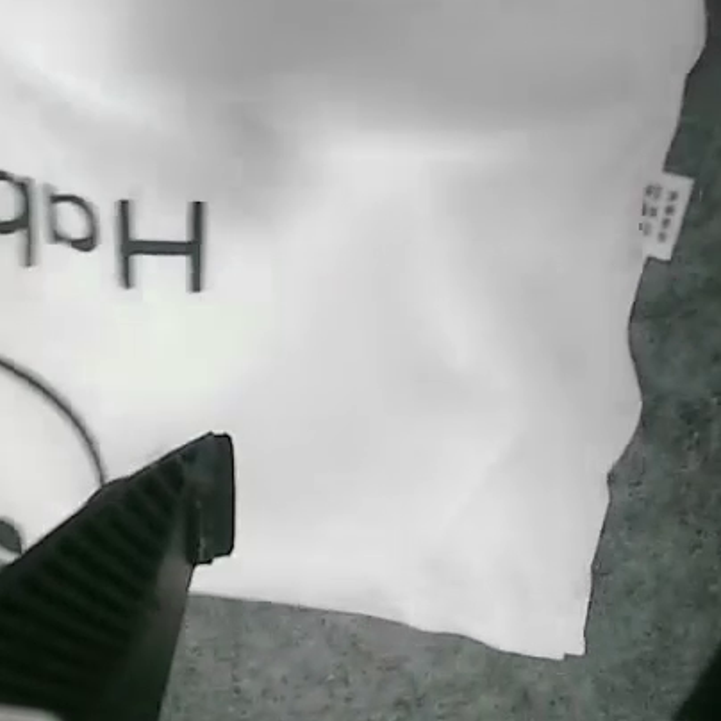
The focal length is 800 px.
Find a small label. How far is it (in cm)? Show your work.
Pixel: (662, 213)
Opposite edges: (651, 257), (672, 174)
Size in pixels = √((672 − 651)² + (257 − 174)²) = 86 px
Physical size ≈ 1.8 cm
Depth = focal length × physical size ÷ size in pixels = 800 × 1.8 ÷ 86 = 16.7 cm
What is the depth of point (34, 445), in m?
0.192
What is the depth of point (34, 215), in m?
0.177
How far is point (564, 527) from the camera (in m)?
0.201
